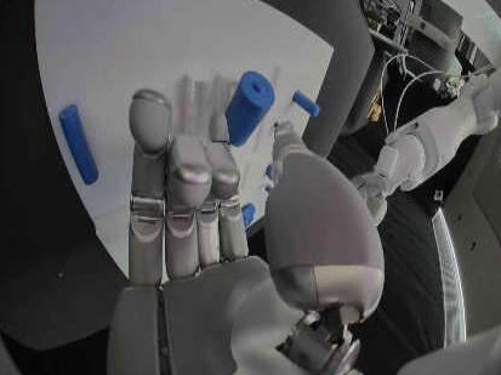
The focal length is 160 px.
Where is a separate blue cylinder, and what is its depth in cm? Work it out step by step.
Position in the image: (254, 97)
Opposite edges: (231, 101), (262, 117)
Size in the image = √((262 − 231)² + (117 − 101)²) = 35 px
Actual size ≈ 3.0 cm
Distance from the camera = focal length × actual size ÷ size in the image = 160 × 3.0 ÷ 35 = 13.7 cm
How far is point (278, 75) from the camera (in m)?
0.20
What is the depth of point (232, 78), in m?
0.15
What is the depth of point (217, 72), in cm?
14.1
